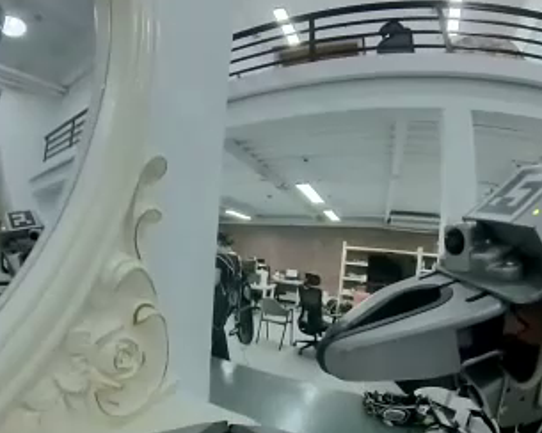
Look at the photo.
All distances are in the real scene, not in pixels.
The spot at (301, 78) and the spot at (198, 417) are 2710 millimetres apart.
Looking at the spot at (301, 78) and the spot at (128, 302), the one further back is the spot at (301, 78).
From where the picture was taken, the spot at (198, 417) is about 270 millimetres away.
